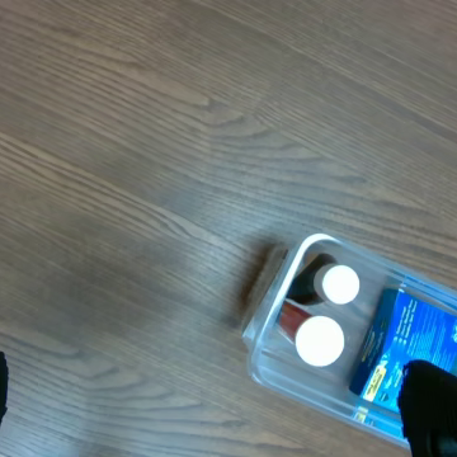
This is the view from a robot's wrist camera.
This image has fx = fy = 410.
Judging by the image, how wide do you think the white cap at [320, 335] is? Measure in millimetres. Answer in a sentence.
The true width of the white cap at [320, 335] is 34mm.
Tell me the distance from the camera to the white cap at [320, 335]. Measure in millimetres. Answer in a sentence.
The white cap at [320, 335] has a depth from the camera of 283mm.
